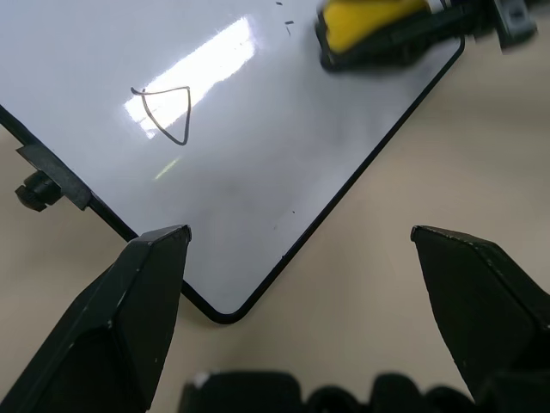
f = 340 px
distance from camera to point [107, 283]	6.5 centimeters
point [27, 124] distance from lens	13.1 centimeters
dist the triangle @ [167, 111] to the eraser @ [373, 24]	11.8 centimeters
